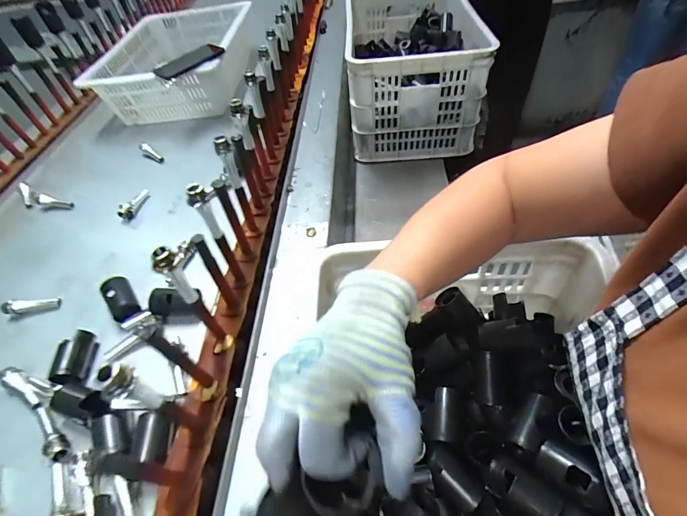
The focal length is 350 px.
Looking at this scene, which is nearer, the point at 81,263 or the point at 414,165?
the point at 81,263

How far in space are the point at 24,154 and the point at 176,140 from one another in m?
0.314

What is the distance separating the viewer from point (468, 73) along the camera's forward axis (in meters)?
0.798

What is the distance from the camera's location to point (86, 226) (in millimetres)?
663

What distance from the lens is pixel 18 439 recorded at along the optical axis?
453 mm

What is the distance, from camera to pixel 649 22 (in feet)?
4.134

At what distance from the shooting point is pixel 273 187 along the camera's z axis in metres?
0.675

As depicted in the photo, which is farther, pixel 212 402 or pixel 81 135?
pixel 81 135

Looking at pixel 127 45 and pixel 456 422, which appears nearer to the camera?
pixel 456 422

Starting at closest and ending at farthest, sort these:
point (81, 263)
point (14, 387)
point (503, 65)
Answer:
point (14, 387)
point (81, 263)
point (503, 65)

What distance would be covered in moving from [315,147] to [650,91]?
1.998 feet

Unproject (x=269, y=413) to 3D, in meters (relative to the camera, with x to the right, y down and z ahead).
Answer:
(-0.043, 0.091, 0.208)

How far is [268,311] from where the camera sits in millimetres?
532

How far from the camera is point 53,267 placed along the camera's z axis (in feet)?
1.979

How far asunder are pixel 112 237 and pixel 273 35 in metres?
0.485

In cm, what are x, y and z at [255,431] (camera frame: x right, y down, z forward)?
(-10.6, 21.1, 43.4)

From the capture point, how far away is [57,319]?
0.551 metres

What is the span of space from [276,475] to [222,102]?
0.819m

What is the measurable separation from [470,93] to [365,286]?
2.522ft

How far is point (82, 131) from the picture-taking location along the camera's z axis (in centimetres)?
84.1

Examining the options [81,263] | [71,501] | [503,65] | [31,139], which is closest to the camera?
[71,501]

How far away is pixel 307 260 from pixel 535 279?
1.102 feet

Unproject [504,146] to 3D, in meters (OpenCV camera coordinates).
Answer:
(0.800, -0.552, 1.746)
